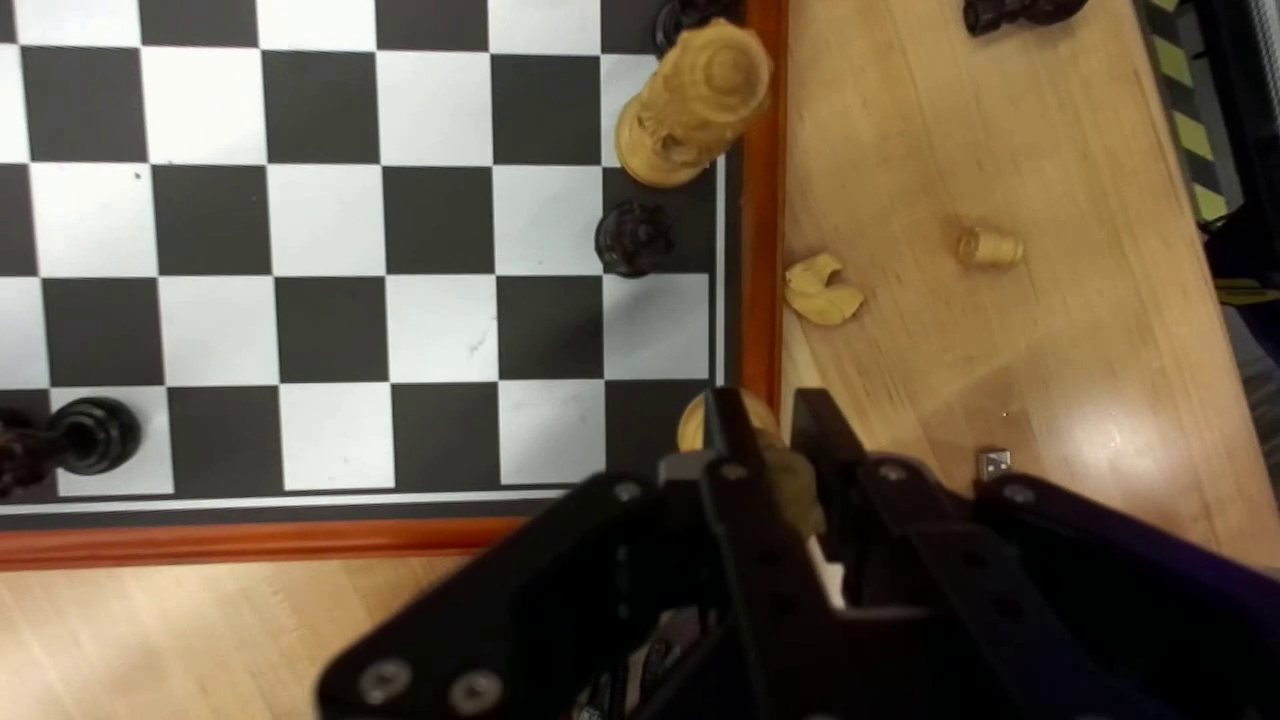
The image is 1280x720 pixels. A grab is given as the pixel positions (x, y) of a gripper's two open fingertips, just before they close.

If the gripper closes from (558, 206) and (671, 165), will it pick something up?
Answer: No

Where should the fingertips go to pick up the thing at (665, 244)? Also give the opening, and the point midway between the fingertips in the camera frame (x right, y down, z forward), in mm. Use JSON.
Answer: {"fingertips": [[600, 190], [663, 292]], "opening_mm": 41, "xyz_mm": [-3, -41, 255]}

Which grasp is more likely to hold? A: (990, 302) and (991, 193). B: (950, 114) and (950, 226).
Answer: A

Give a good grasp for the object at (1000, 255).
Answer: [[981, 294], [989, 203]]

